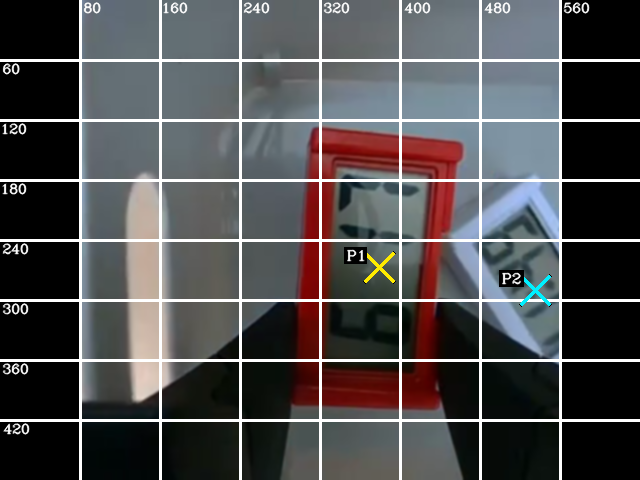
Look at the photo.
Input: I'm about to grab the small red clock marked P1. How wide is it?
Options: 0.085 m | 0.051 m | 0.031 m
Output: 0.031 m
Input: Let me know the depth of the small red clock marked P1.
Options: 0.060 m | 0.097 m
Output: 0.097 m
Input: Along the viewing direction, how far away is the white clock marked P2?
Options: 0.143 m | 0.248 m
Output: 0.143 m
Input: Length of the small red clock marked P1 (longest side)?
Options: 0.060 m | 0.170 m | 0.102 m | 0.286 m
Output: 0.060 m
